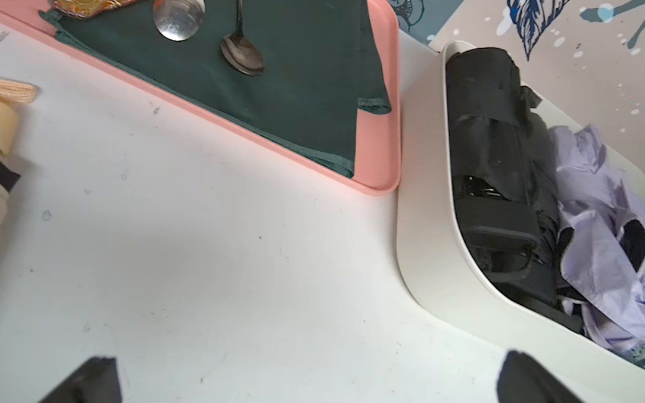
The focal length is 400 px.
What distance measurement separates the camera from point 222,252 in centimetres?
26.3

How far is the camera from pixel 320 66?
0.364 metres

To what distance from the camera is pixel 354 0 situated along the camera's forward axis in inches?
16.55

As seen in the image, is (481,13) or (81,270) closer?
(81,270)

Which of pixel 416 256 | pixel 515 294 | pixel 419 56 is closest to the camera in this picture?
pixel 515 294

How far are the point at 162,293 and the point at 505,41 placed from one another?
0.548 m

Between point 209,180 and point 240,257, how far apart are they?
5.4 centimetres

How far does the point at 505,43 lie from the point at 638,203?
0.299 meters

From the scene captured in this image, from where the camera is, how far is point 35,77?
0.236 metres

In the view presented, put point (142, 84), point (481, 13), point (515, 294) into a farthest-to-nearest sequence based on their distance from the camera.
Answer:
point (481, 13), point (515, 294), point (142, 84)

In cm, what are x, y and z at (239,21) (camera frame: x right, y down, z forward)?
(-7.2, -14.7, 32.9)

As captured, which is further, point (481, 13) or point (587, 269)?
point (481, 13)

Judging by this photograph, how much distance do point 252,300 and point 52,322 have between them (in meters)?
0.107

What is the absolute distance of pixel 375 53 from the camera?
417mm

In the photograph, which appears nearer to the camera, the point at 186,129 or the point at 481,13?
the point at 186,129

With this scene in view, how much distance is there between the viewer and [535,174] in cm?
29.9

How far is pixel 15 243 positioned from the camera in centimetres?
20.4

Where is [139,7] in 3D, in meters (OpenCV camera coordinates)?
(-0.139, -0.138, 0.285)

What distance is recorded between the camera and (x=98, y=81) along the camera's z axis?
0.840ft

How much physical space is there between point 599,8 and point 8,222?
66.3cm

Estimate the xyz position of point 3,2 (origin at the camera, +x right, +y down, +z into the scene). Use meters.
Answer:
(-0.205, -0.120, 0.237)

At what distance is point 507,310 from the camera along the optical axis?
27.9cm

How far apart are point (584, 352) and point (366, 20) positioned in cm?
34.3
